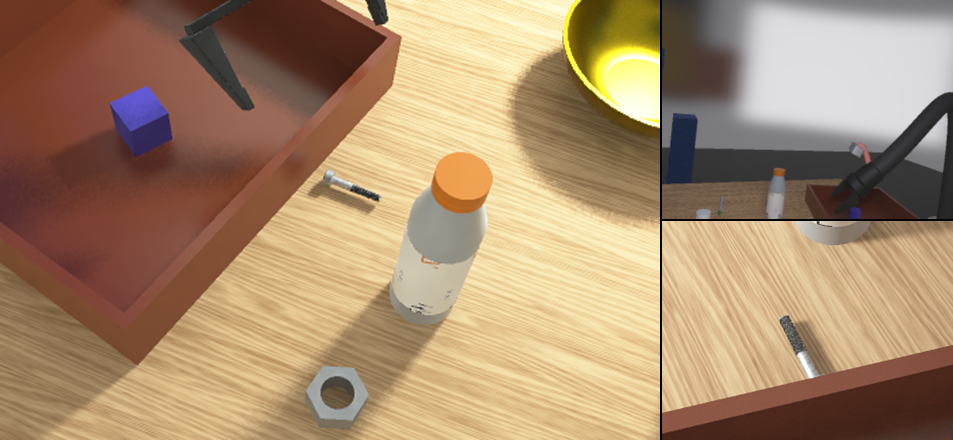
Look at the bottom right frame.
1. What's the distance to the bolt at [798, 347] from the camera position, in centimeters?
21.3 centimeters.
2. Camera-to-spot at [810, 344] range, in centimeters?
22.3 centimeters.
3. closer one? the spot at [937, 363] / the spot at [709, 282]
The spot at [937, 363].
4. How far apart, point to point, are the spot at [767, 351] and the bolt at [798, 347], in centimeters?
1.8 centimeters.
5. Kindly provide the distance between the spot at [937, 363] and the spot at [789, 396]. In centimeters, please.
5.4 centimeters.
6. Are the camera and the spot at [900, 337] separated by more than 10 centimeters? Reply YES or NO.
YES.
